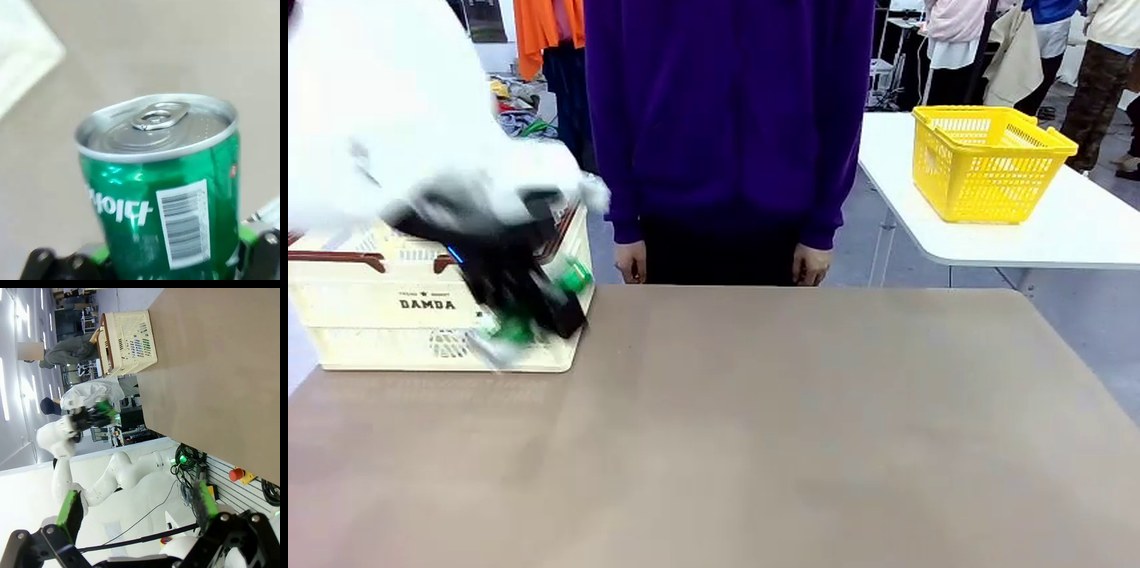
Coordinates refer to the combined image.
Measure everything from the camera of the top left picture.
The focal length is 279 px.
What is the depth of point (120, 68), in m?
0.352
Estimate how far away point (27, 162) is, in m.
0.378
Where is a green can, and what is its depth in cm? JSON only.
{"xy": [163, 214], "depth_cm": 8.8}
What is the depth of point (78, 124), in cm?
36.4
